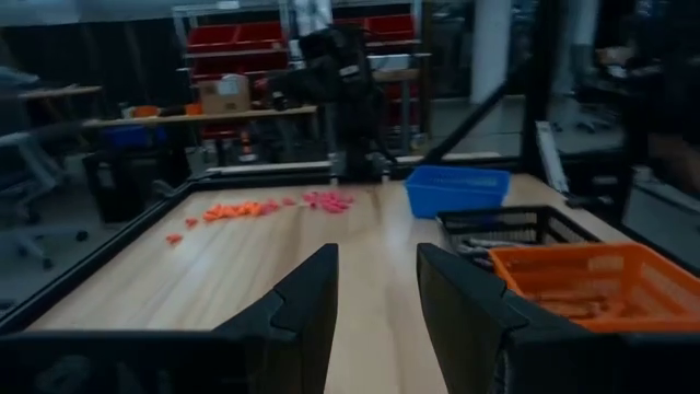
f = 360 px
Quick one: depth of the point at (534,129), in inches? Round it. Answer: 28 inches.
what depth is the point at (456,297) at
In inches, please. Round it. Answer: Close to 3 inches.
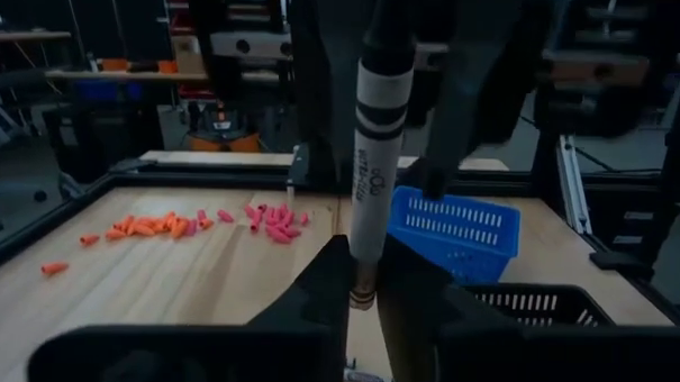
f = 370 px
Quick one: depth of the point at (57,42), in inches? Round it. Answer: 130 inches.
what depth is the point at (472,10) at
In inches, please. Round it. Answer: Close to 5 inches.
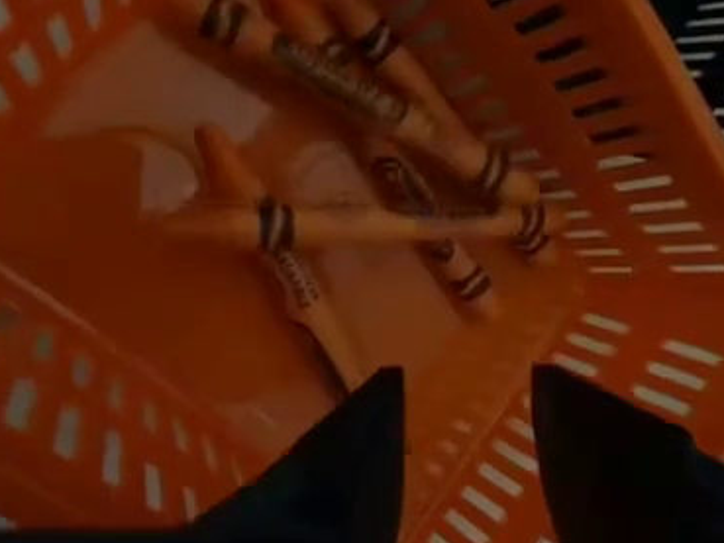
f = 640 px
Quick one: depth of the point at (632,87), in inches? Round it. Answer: 4 inches.
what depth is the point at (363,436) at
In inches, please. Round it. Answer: Close to 3 inches.
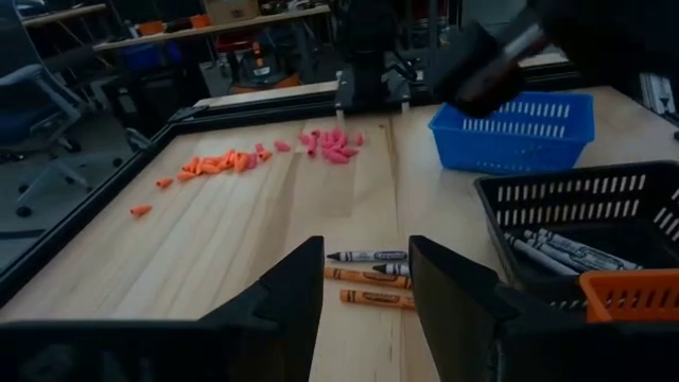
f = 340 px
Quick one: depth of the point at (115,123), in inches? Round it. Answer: 132 inches.
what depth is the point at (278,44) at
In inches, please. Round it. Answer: Close to 104 inches.
